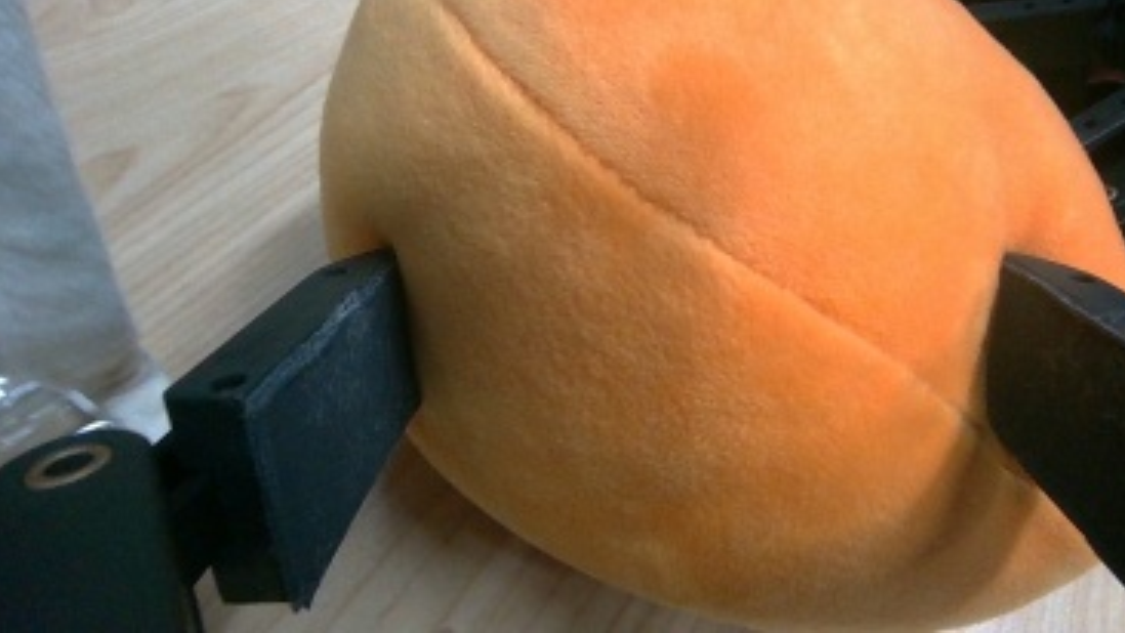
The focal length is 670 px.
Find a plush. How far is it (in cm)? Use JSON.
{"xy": [705, 173], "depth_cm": 7.4}
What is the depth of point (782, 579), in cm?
8.2
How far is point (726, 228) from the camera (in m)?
0.074
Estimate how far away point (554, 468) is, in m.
0.083
